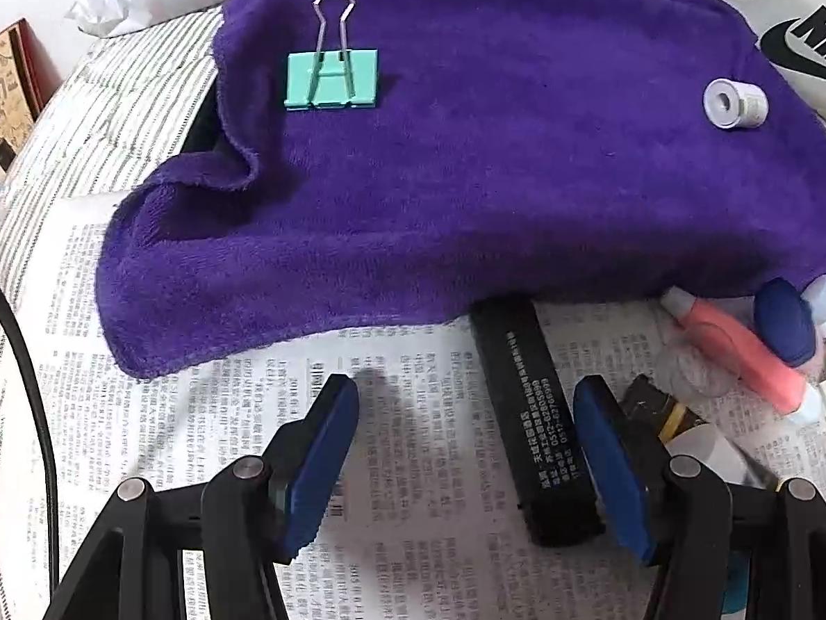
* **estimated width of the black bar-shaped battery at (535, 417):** 20 millimeters.
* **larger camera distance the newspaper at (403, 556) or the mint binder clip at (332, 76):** The mint binder clip.
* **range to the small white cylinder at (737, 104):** 191 millimeters.
